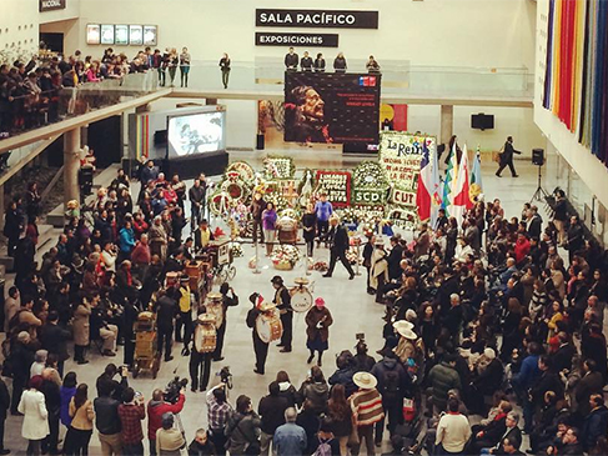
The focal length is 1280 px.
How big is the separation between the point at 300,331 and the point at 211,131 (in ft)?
53.1

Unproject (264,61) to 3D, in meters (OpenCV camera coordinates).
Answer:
(-1.32, -5.49, 42.39)

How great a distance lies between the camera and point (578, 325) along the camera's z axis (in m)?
20.8

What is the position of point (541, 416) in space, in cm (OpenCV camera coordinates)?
(325, 258, 1760)

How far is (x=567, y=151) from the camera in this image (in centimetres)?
2875

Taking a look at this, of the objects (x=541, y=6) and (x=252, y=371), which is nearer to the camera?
(x=252, y=371)

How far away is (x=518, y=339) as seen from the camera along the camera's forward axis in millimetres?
20145

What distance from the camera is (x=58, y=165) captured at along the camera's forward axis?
135ft

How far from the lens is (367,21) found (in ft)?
148

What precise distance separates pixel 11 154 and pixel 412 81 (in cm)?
1609

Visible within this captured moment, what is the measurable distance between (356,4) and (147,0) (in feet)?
24.4

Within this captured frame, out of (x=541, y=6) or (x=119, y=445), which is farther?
(x=541, y=6)

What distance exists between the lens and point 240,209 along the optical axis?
98.8ft

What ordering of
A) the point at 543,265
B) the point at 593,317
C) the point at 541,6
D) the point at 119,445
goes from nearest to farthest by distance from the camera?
1. the point at 119,445
2. the point at 593,317
3. the point at 543,265
4. the point at 541,6

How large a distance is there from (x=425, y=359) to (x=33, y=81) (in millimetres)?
11593

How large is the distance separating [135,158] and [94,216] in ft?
38.2

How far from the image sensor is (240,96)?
40943 mm

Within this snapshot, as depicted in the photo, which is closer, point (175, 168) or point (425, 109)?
point (175, 168)

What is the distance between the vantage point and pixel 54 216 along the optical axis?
32255mm

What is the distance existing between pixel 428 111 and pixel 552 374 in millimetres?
28710

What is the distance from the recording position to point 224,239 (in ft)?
89.2

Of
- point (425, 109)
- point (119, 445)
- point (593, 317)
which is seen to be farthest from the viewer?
point (425, 109)

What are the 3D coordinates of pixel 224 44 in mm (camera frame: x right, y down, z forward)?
(-2861, -6572, 45869)
